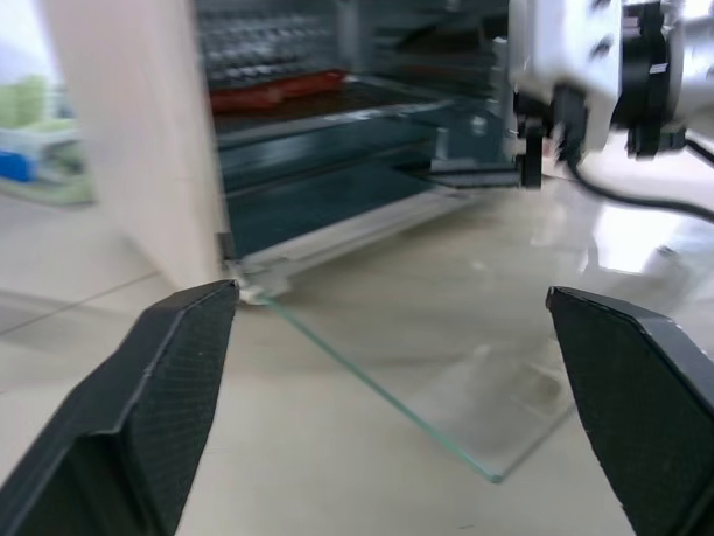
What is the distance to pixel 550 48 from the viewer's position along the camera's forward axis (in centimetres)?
17.5

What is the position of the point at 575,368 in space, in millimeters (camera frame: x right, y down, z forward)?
(43, 20, 89)

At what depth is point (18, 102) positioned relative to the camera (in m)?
0.498

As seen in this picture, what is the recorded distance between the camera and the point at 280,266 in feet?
0.839

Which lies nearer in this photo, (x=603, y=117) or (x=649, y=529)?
(x=649, y=529)

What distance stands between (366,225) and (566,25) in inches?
6.00

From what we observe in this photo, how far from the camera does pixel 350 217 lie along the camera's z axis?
0.288m

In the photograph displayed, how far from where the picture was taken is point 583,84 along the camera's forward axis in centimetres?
18.6

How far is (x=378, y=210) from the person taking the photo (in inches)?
11.76

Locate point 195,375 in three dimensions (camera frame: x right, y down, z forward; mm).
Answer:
(-27, 18, 76)

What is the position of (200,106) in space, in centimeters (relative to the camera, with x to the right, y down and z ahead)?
(-7.0, -7.2, 20.5)

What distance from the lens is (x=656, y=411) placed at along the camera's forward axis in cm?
6.6

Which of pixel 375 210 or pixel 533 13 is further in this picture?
pixel 375 210

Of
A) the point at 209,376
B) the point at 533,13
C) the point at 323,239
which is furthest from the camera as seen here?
the point at 323,239

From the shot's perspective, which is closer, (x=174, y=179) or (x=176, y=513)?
(x=176, y=513)

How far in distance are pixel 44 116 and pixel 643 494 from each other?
0.615 m

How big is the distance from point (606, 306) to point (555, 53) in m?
0.134

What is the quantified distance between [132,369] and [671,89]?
0.803ft

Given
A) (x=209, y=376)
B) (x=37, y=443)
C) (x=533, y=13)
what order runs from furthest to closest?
(x=533, y=13) → (x=209, y=376) → (x=37, y=443)

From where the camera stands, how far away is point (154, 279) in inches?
13.31

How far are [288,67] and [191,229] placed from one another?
0.265m

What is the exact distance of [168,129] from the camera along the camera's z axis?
20.7 centimetres

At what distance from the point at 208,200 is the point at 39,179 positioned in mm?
345
